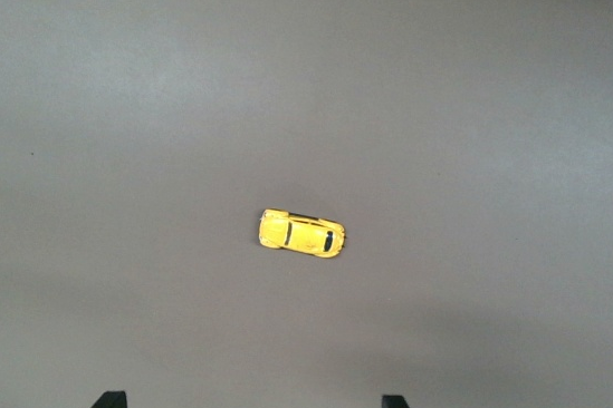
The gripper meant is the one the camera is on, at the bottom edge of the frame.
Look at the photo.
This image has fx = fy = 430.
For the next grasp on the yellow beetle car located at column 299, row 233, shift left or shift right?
right
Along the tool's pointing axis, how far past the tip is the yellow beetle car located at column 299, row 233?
roughly 14.1 in
